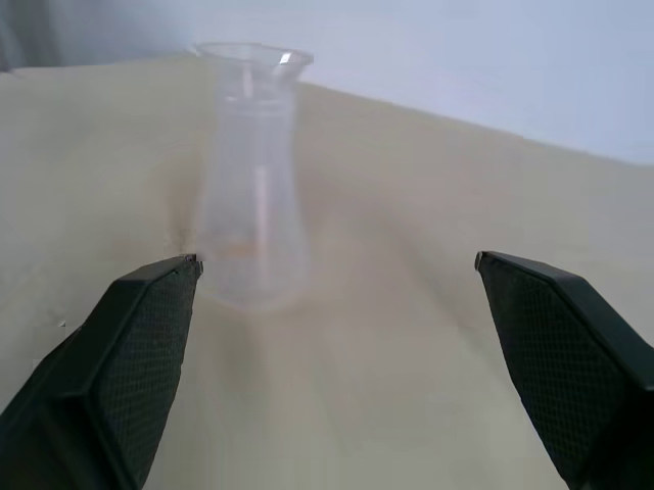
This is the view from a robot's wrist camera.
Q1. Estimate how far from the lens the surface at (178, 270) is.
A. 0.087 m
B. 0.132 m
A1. A

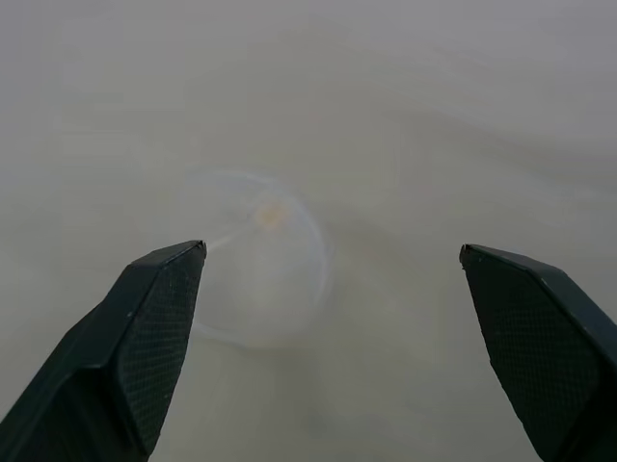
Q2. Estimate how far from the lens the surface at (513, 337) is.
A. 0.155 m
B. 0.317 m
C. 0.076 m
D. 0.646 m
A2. C

